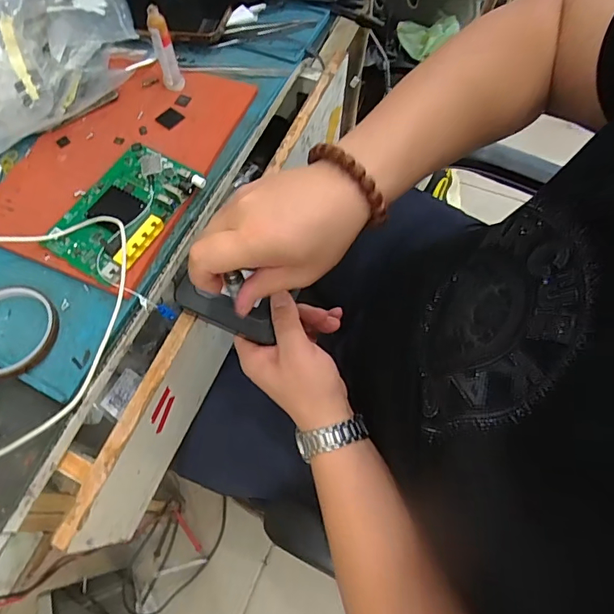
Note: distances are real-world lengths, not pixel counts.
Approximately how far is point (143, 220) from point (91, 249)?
0.183ft

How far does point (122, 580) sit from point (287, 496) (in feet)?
2.46

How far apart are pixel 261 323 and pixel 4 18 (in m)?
0.43

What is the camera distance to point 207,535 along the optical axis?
1.02 m

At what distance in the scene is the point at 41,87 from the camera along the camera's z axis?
0.46 metres

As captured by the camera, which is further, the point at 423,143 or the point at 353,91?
the point at 353,91

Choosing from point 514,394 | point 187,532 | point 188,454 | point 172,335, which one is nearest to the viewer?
point 514,394

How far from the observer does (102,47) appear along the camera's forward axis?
0.52 meters

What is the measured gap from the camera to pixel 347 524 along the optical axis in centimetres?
39.2

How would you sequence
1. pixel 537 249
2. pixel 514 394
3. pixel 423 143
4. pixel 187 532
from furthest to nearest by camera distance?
1. pixel 187 532
2. pixel 423 143
3. pixel 537 249
4. pixel 514 394

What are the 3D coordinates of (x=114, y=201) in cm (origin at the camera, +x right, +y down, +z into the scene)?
(-19.3, -10.7, 44.1)

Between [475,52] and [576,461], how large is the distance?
32.7cm

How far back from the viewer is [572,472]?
395 millimetres

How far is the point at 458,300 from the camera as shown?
0.36m

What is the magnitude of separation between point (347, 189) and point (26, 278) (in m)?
0.31

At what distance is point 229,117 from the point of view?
0.51 meters

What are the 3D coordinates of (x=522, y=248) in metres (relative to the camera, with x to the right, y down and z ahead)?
(0.147, -0.042, 0.336)

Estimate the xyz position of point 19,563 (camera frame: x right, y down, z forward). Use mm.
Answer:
(-302, 266, 477)

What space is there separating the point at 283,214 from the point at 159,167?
20.6 centimetres

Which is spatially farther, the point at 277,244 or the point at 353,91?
the point at 353,91

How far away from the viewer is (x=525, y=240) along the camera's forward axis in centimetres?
33.6

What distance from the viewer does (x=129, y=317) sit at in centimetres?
41.1

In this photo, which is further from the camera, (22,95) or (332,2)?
(332,2)
